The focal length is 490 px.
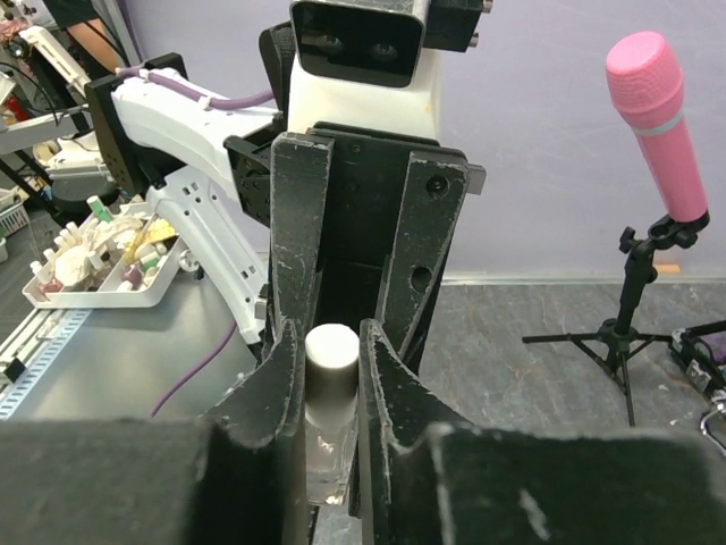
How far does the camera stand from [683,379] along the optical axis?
58.7cm

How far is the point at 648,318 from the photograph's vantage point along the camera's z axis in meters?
0.666

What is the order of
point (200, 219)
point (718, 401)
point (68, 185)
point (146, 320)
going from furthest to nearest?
1. point (68, 185)
2. point (146, 320)
3. point (718, 401)
4. point (200, 219)

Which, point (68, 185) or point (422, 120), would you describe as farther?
point (68, 185)

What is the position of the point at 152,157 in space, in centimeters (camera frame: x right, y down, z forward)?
(-20.6, -11.3, 46.9)

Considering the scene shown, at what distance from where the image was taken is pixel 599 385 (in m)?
0.595

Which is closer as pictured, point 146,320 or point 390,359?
point 390,359

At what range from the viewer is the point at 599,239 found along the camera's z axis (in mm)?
777

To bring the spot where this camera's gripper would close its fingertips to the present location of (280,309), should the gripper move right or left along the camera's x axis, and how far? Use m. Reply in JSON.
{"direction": "left", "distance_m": 0.021}

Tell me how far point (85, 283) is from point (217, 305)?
0.251 meters

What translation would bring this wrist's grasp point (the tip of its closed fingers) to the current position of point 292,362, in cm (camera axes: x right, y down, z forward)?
(-0.7, 0.2, -4.4)

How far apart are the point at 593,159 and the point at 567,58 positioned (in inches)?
5.93

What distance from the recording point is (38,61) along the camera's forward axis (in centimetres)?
111.6

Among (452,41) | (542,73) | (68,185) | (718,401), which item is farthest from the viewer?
(68,185)

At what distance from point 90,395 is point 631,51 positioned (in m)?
0.739

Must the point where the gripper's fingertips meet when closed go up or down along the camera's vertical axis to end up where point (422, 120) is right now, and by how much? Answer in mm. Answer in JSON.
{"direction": "up", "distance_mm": 74}

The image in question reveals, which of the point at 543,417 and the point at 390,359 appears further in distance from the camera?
the point at 543,417

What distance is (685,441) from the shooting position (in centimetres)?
3.4

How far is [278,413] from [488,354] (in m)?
0.606

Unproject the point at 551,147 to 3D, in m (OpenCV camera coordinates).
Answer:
(0.261, -0.174, 0.689)

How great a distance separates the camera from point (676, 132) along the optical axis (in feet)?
1.244

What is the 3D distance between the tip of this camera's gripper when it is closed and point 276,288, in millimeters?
35

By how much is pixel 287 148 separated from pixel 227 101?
0.749 feet

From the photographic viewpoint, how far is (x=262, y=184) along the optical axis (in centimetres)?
31.4

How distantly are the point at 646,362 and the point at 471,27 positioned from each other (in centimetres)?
58.1

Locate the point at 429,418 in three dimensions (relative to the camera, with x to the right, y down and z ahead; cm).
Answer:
(1.0, 2.3, 7.8)

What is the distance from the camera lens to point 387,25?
5.91 inches
